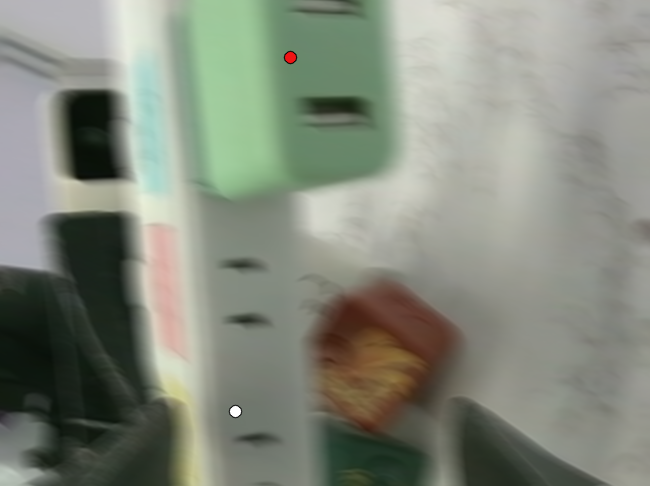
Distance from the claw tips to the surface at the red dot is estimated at 3 in.
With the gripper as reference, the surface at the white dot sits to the left.
